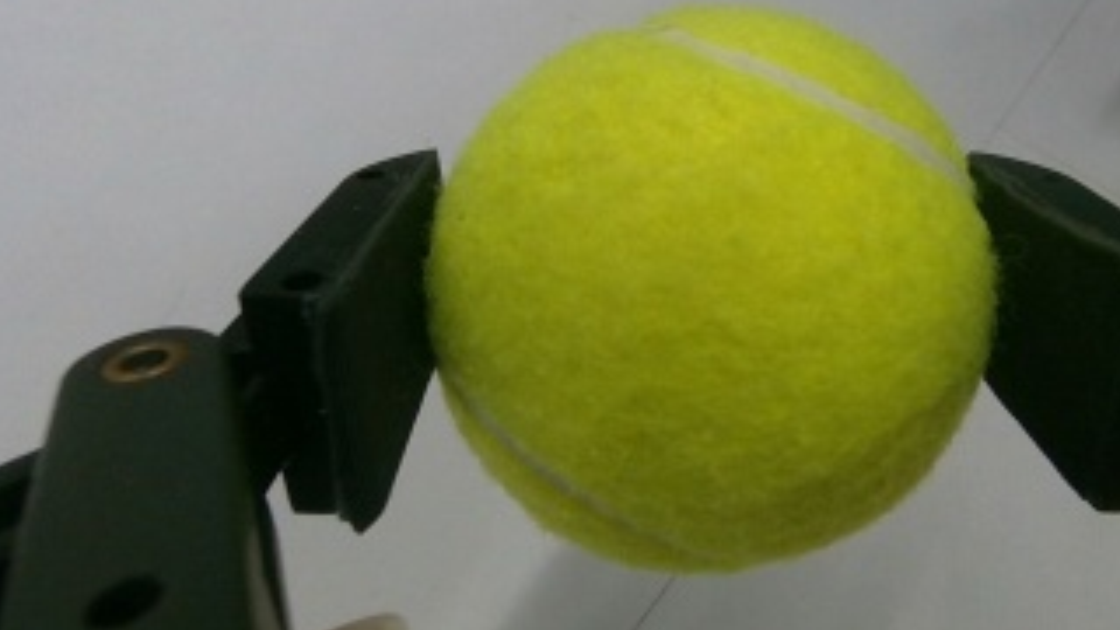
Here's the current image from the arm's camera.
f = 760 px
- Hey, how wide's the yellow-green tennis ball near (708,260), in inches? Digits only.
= 2.6
